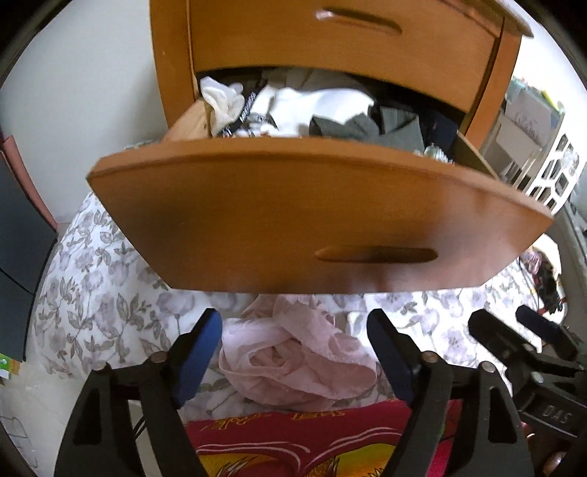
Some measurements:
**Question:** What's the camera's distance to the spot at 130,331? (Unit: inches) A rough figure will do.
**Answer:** 11

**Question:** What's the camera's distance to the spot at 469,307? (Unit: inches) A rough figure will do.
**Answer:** 13

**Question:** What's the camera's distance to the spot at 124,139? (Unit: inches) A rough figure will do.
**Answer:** 23

